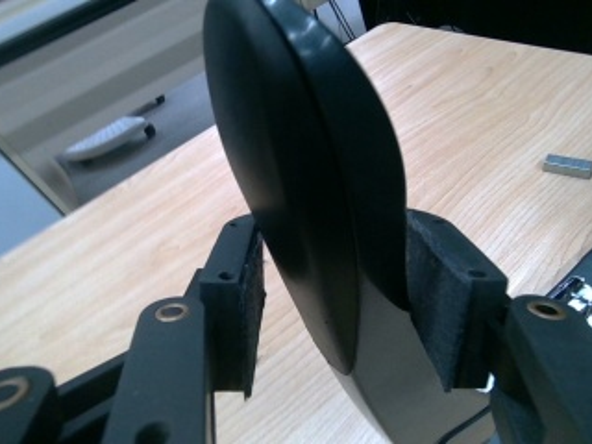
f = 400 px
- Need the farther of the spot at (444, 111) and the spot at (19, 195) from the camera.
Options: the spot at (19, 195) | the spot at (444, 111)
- the spot at (19, 195)
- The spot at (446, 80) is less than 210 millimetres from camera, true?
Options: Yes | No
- No
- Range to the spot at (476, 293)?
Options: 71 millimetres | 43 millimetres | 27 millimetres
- 71 millimetres
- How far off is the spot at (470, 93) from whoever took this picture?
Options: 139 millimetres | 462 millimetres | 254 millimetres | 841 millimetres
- 462 millimetres
